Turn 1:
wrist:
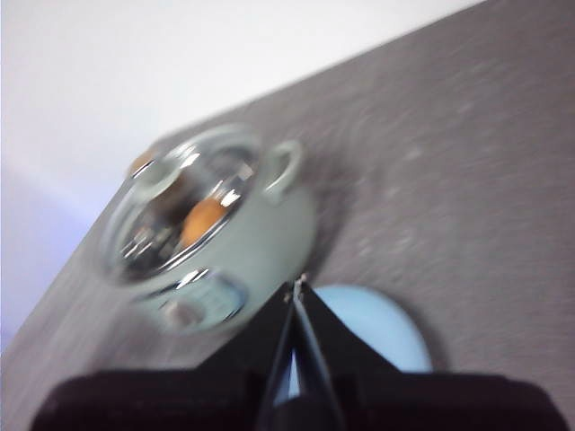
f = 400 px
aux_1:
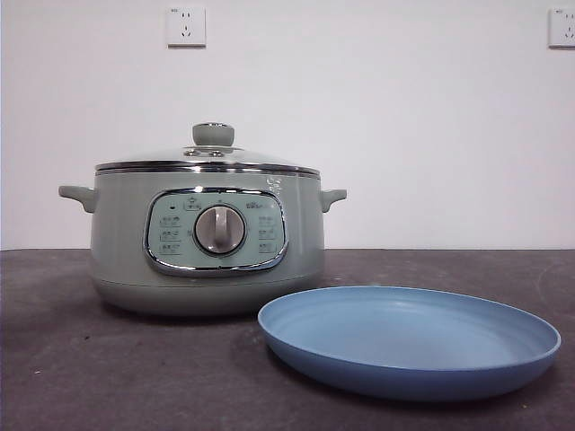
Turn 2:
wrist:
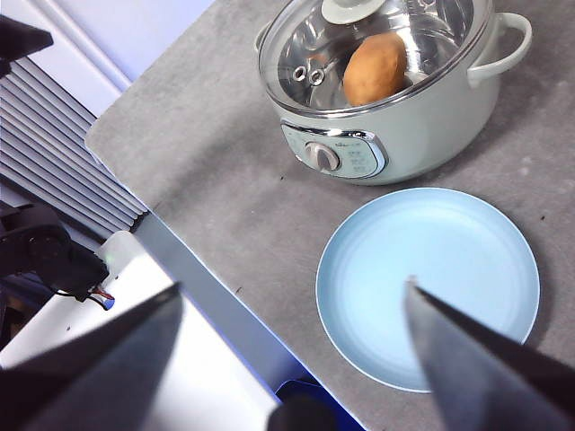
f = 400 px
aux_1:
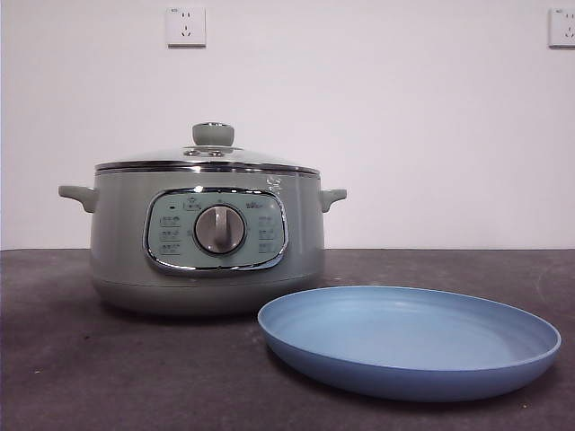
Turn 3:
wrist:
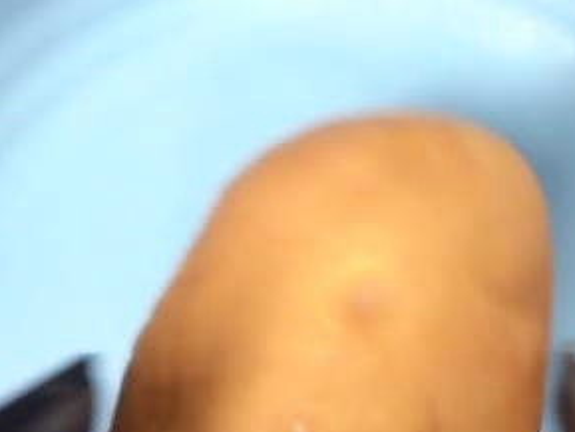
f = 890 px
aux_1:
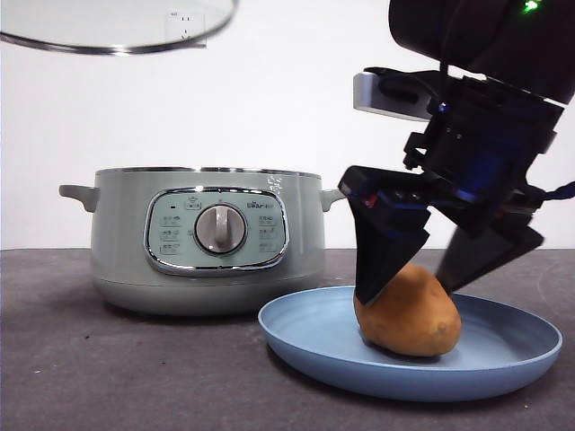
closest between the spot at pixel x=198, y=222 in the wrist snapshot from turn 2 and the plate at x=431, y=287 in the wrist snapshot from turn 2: The plate at x=431, y=287 in the wrist snapshot from turn 2.
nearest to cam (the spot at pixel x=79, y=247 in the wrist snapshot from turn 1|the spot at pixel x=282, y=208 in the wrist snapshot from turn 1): The spot at pixel x=282, y=208 in the wrist snapshot from turn 1.
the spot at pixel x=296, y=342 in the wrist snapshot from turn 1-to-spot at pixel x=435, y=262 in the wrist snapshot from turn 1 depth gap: 268 mm.
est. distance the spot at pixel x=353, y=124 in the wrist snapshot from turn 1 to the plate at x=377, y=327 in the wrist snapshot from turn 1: 349 mm.
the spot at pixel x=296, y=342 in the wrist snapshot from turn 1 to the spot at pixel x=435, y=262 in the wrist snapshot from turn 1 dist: 299 mm.
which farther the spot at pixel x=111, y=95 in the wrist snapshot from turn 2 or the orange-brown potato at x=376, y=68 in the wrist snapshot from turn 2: The spot at pixel x=111, y=95 in the wrist snapshot from turn 2.
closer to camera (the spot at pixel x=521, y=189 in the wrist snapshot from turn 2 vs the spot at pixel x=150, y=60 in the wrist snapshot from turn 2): The spot at pixel x=521, y=189 in the wrist snapshot from turn 2.
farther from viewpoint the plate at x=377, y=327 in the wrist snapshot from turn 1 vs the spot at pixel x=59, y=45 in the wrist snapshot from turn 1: The spot at pixel x=59, y=45 in the wrist snapshot from turn 1.
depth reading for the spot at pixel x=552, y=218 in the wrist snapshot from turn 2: 382 mm.
